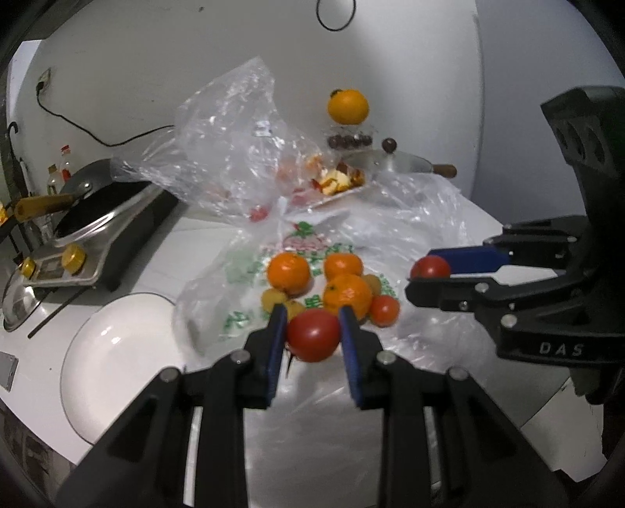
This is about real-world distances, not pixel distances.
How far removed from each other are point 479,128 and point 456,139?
13.7cm

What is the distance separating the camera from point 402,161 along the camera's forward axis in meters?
0.408

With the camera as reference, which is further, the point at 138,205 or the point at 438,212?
the point at 138,205

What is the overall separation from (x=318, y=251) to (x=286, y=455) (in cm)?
22.0

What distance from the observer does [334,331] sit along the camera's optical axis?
0.108 metres

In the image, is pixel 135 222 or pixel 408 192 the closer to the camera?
pixel 408 192

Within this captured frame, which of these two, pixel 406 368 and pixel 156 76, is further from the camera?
pixel 156 76

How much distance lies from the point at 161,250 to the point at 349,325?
0.367 meters

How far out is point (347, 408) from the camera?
0.480ft

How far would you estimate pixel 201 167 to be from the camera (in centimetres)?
33.4

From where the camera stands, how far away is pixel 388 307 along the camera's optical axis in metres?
0.200

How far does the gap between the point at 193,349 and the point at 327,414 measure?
0.347 feet

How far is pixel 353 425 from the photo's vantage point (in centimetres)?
13.5

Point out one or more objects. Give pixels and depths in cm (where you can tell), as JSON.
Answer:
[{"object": "printed plastic bag", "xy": [313, 242], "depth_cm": 28.8}, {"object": "white plate", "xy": [117, 352], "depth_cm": 17.9}, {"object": "red tomato", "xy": [313, 335], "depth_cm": 10.5}, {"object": "crumpled clear bag", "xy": [234, 149]}]

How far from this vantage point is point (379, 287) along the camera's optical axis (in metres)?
0.227

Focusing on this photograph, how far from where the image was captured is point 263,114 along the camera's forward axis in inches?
13.53

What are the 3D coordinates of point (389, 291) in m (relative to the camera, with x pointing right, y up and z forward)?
(0.082, -0.041, 0.243)

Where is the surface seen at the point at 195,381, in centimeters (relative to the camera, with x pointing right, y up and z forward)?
(-4.0, -4.5, 6.8)
